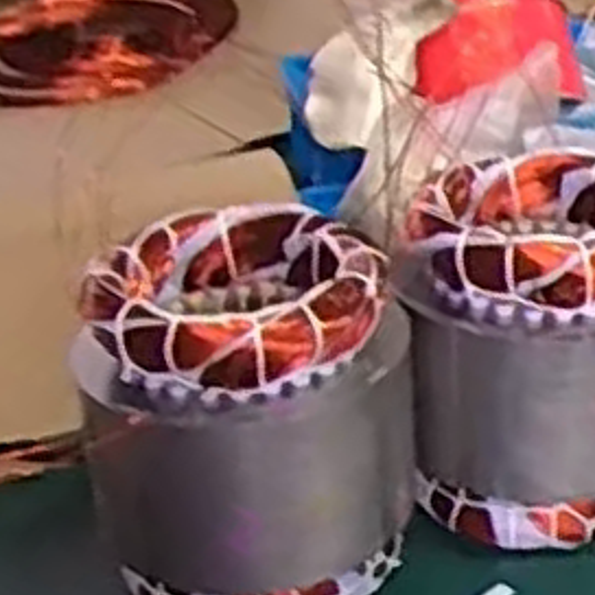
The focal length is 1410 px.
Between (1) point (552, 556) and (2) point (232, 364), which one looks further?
(1) point (552, 556)

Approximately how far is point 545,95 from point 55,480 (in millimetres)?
380

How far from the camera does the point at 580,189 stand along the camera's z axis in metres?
0.73

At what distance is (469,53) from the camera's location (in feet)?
3.29

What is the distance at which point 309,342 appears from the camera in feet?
1.93

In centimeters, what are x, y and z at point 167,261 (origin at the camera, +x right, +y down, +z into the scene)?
(-6.2, -1.7, 68.1)

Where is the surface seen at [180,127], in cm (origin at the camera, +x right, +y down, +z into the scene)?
(-11.4, -16.7, 140.0)

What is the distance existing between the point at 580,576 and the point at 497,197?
7.93 inches

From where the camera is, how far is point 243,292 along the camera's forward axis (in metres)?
0.69

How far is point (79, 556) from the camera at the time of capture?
722 millimetres

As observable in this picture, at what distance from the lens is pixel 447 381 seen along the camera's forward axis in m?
0.68

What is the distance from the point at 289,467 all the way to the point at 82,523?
0.17 meters

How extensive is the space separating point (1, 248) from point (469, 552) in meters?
0.53

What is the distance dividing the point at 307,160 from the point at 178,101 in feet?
1.15

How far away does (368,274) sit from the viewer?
24.57 inches

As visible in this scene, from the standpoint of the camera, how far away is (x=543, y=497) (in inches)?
28.15

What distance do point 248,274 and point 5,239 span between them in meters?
0.45

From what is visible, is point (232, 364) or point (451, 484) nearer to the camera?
point (232, 364)

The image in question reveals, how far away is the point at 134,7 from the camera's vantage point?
1520mm

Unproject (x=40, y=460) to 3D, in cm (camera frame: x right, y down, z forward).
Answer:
(-14.5, 9.3, 80.9)
